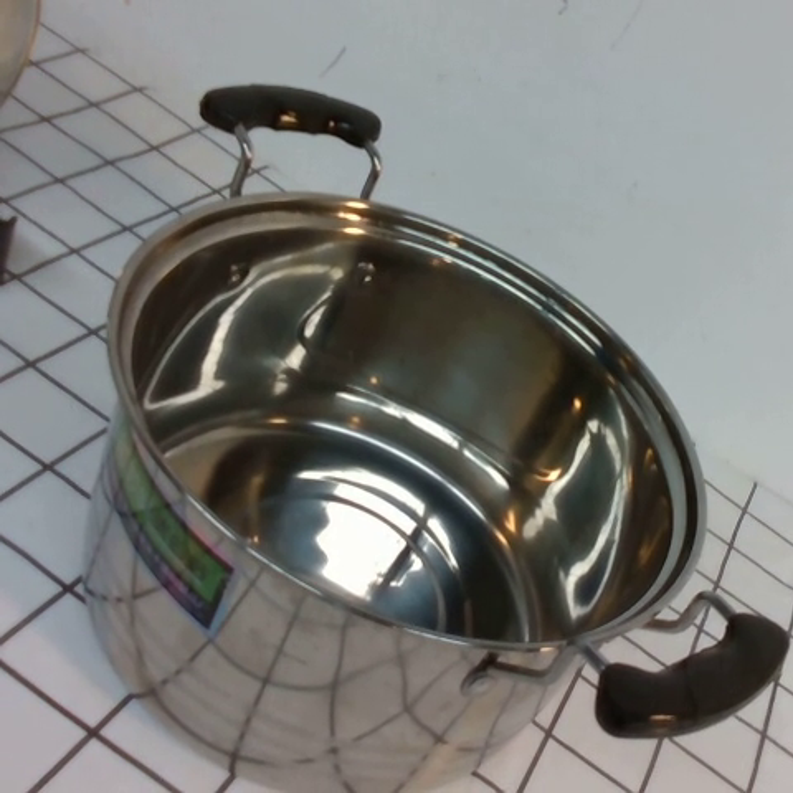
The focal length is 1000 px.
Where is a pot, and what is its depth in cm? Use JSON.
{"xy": [398, 483], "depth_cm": 49.3}
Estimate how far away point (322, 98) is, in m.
0.43
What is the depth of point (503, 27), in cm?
58.2
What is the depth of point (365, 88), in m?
0.63
